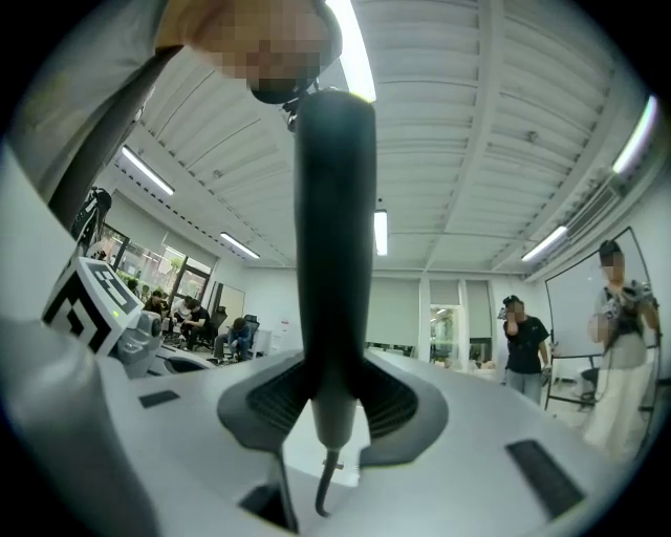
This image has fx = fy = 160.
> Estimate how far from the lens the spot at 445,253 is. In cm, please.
approx. 295.4 centimeters
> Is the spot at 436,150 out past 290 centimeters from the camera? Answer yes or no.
no
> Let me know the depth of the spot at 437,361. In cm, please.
approx. 283.1 centimeters
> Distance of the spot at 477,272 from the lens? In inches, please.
approx. 124.4 inches
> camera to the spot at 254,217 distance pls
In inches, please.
approx. 104.4 inches
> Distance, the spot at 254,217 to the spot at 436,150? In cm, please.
approx. 294.5 centimeters
